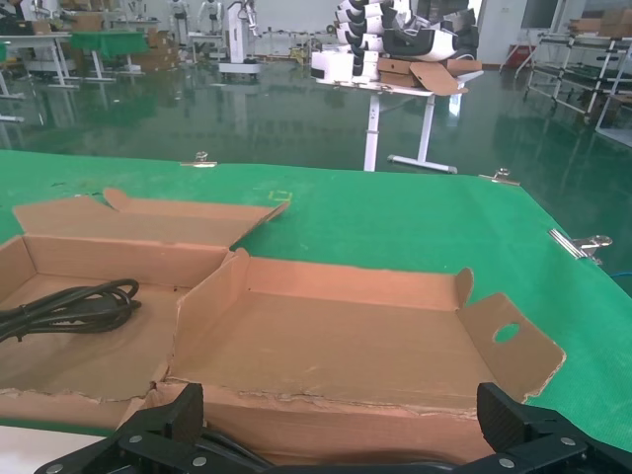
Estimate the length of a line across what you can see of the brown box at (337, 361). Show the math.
Real size ≈ 24.8 cm
Edges: (174, 347), (547, 381)
Apparent size = √((547 - 174)² + (381 - 347)²) = 375 px
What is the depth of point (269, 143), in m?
2.83
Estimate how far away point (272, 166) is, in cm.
75.0
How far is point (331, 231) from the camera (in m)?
0.54
